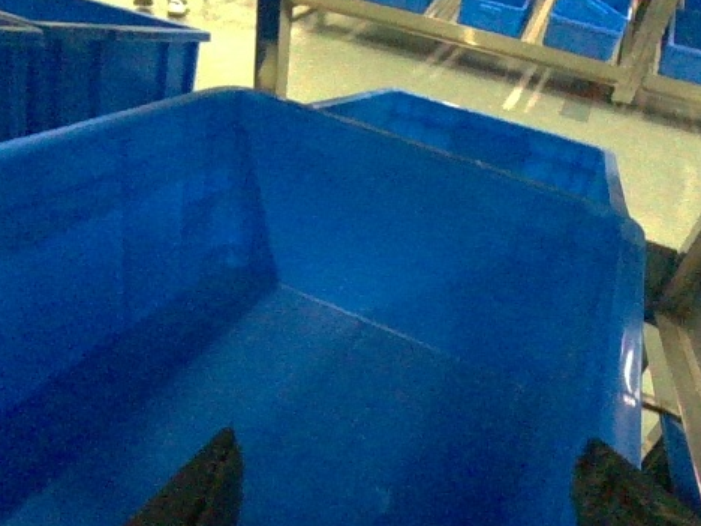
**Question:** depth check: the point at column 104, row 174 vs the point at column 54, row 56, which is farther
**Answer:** the point at column 54, row 56

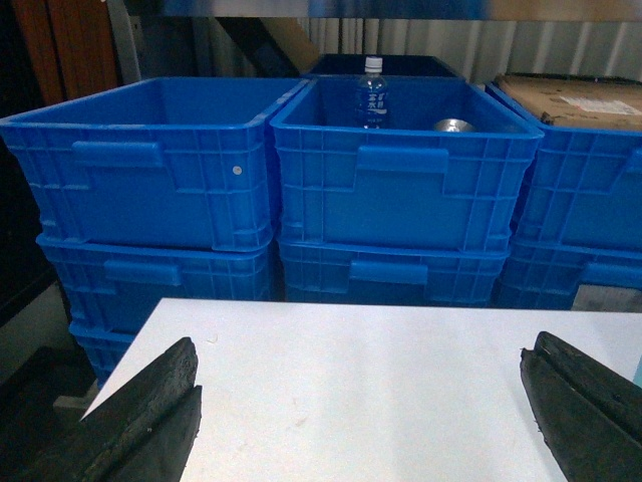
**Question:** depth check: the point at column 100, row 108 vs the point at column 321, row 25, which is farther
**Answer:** the point at column 321, row 25

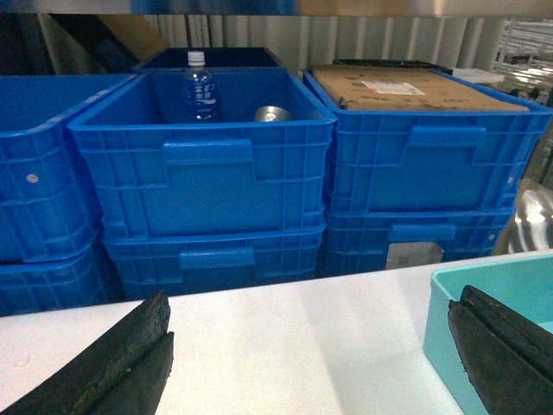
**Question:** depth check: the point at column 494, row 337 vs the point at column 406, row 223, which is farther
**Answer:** the point at column 406, row 223

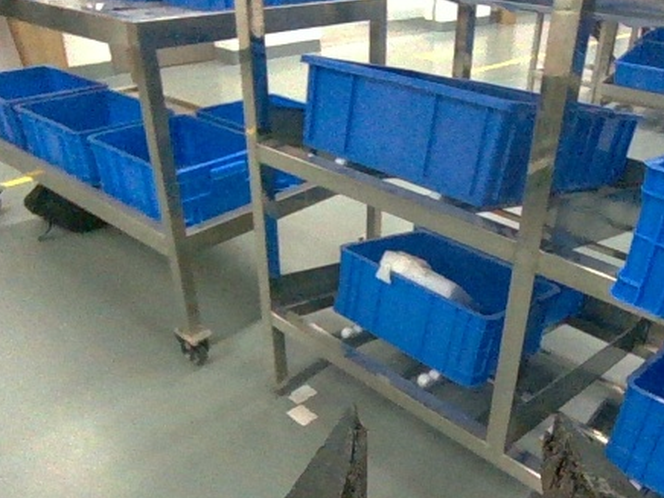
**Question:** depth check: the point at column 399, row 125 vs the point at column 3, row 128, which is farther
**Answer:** the point at column 3, row 128

